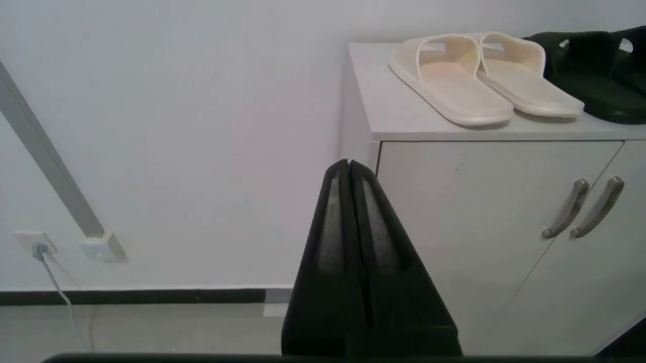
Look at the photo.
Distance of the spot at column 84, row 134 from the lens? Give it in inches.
25.6 in

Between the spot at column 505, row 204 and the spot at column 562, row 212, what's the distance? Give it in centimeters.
8.5 cm

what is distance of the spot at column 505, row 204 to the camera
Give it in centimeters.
40.2 cm

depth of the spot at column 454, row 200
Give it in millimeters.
392 mm

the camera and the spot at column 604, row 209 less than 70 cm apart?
yes

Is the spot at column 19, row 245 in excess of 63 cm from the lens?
yes

